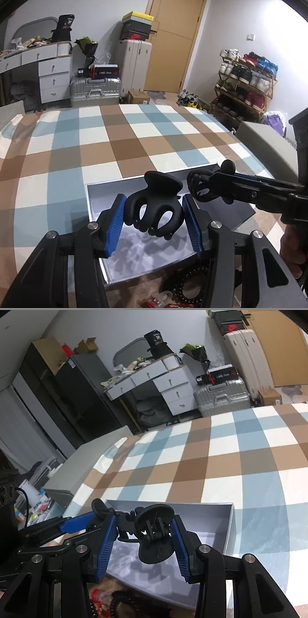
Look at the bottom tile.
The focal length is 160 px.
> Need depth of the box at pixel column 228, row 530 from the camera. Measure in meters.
0.107 m
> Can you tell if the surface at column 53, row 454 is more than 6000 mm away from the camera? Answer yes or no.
no
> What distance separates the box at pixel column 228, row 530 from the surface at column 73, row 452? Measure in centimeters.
317.7 cm
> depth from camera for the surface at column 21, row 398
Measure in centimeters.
213.0 cm
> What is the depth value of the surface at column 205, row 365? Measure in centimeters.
142.7 cm
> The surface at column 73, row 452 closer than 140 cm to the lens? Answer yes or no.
no
